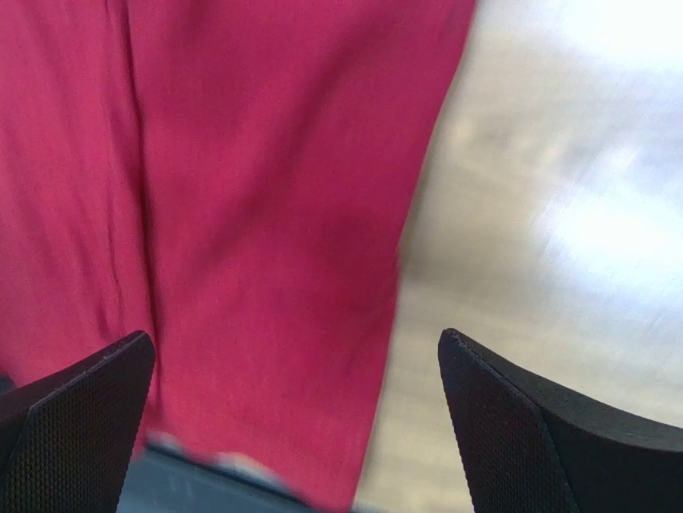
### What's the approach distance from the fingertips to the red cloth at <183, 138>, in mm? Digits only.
89

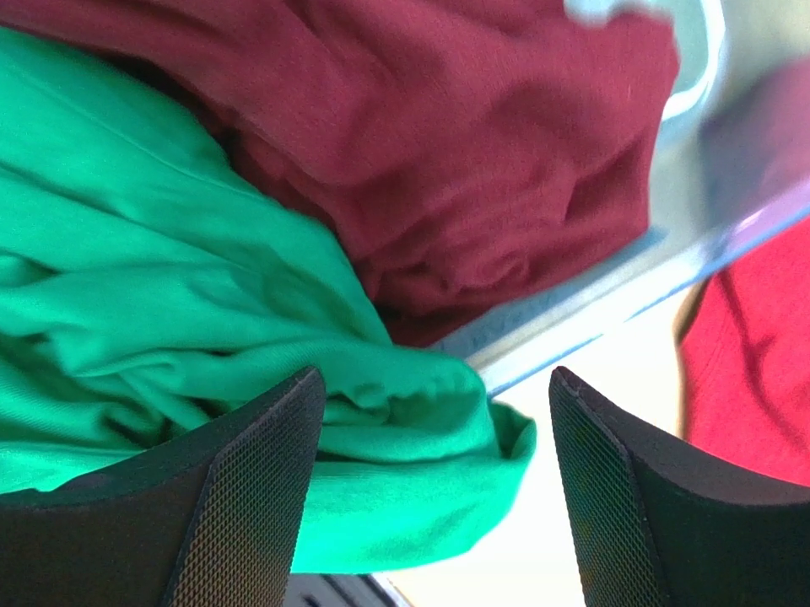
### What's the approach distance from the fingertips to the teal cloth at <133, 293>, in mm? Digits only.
11

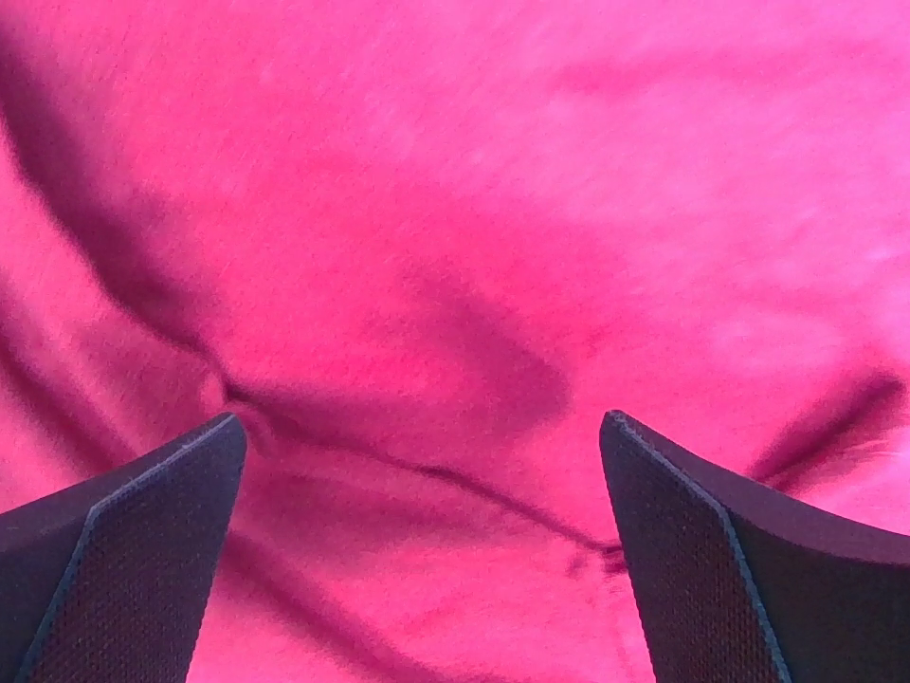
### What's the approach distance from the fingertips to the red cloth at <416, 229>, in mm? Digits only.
45

